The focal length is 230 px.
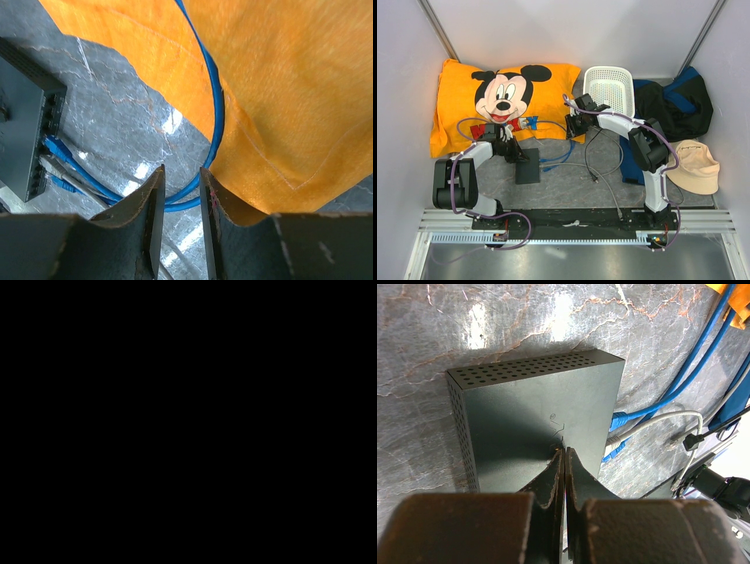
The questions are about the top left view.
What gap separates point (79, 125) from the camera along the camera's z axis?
22.9 cm

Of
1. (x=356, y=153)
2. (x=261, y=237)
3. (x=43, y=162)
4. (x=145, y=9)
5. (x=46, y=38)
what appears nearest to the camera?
(x=261, y=237)

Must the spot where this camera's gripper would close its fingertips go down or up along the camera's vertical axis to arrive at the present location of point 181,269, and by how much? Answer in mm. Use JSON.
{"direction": "down", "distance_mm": 110}

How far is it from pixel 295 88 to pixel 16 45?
0.272 m

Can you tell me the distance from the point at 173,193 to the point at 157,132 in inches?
2.25

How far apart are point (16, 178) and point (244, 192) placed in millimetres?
262

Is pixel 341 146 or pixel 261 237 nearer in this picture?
pixel 261 237

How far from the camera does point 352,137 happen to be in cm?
10.8

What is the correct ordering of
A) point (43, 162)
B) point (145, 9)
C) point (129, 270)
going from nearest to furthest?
point (129, 270)
point (145, 9)
point (43, 162)

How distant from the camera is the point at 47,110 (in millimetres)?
214

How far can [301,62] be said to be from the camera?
79 mm

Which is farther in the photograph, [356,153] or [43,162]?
[43,162]

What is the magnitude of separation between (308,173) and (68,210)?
275mm

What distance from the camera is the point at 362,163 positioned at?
0.370 ft

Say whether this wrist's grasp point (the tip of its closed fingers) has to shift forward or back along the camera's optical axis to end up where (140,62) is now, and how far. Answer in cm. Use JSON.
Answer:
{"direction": "forward", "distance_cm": 2.1}

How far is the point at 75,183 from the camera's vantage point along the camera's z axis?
23.9 cm

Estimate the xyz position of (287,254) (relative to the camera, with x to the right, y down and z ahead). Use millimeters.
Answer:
(14, 16, 31)

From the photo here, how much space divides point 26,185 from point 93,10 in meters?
0.211

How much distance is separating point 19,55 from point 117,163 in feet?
0.485

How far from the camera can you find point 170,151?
0.629ft

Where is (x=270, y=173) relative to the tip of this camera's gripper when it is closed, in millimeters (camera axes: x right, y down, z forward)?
(56, 0, -3)

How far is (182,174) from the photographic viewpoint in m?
0.194

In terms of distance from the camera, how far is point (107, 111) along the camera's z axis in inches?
8.17

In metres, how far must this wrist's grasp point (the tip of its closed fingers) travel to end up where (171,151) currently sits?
0.045

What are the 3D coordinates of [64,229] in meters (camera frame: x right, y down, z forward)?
(-0.018, 0.013, 0.033)

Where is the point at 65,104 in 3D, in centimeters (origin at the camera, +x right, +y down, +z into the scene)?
(-12.1, -3.7, 22.8)

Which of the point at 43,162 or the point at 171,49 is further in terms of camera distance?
the point at 43,162
